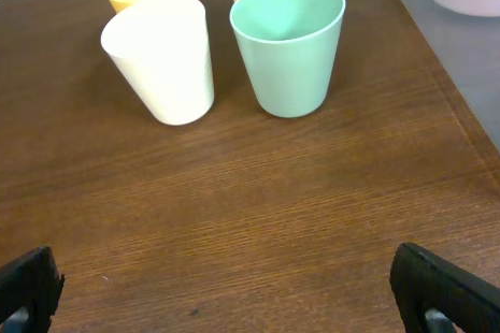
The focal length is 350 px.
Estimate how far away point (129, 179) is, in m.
0.275
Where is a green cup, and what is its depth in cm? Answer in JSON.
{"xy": [286, 15], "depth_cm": 27.2}
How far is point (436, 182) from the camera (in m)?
0.226
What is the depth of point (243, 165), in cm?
26.2
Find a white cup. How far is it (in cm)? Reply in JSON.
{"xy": [155, 37], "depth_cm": 28.1}
